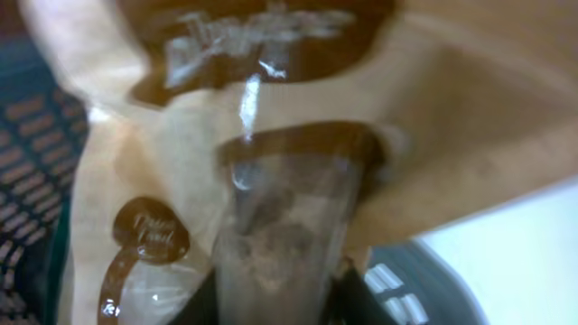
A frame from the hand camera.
1. Please determine how far apart the spot at x=13, y=138 and the spot at x=57, y=97 are. Report lengths in metres. Return JSON.
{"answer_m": 0.051}
2. Please determine how far apart the spot at x=539, y=296 and the spot at x=345, y=268 are. Report lengths in metres. Return JSON.
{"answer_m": 0.322}
3. Please determine how far apart the spot at x=543, y=261 and the spot at x=47, y=225 are. Report lengths in metres. Return JSON.
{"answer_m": 0.544}
4. Which one is closer up, the spot at x=543, y=261 or the spot at x=217, y=291? Return JSON.
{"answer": "spot at x=217, y=291"}
5. depth from camera for the spot at x=13, y=138
Report lengths in metres. Return JSON.
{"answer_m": 0.254}
6. Work out how far the spot at x=47, y=225 is from the camera's viewpoint. Report lengths in metres. Return JSON.
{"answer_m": 0.352}
7. camera to the spot at x=345, y=268 distance pls
Report lengths in metres. Return JSON.
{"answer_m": 0.081}
8. what is distance of the spot at x=57, y=97 to the camera
Report lengths in metres. Return JSON.
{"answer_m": 0.258}
